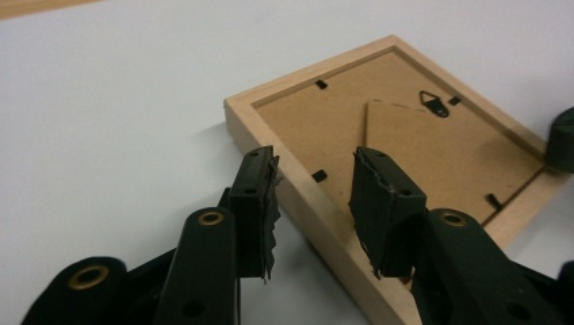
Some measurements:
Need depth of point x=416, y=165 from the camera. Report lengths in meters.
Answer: 0.125
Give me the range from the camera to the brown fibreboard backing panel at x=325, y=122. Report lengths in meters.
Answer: 0.142
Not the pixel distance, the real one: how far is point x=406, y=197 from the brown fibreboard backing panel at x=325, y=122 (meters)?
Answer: 0.081
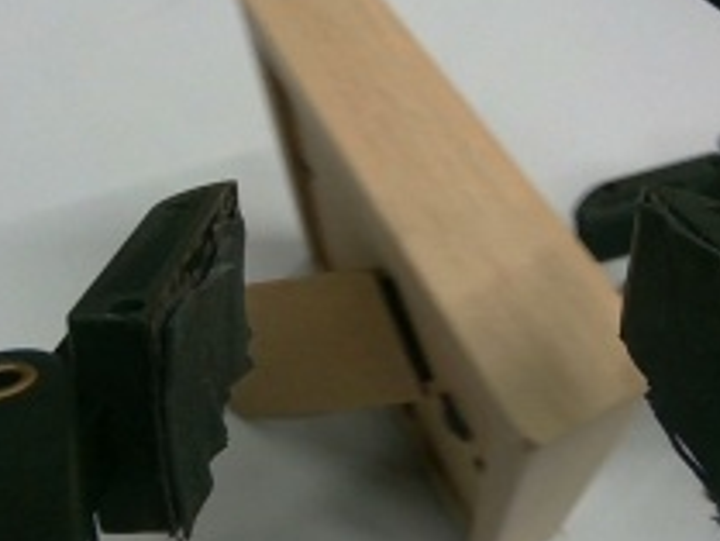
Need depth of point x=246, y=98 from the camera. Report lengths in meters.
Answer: 0.312
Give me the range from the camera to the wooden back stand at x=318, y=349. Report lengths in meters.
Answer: 0.185
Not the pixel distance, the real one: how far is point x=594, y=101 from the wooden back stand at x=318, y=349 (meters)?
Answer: 0.270
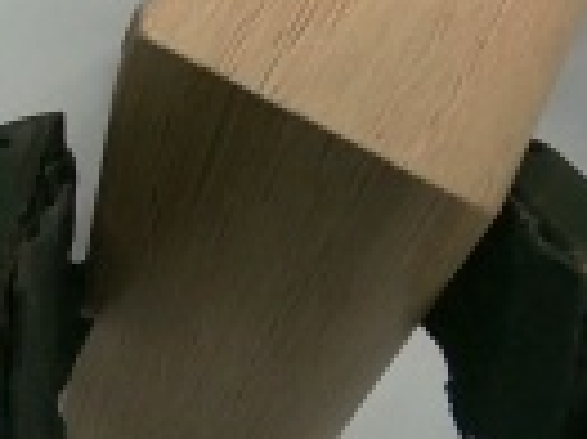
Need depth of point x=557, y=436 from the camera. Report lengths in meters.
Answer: 0.074
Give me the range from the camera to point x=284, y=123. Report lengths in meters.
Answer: 0.071
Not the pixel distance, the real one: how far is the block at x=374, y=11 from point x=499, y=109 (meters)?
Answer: 0.013
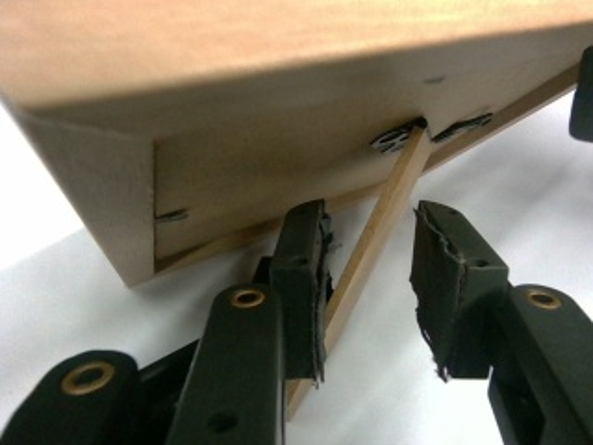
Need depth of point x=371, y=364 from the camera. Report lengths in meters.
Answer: 0.132
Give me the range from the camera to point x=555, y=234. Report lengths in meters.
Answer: 0.179
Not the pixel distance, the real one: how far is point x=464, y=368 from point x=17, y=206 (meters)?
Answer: 0.150
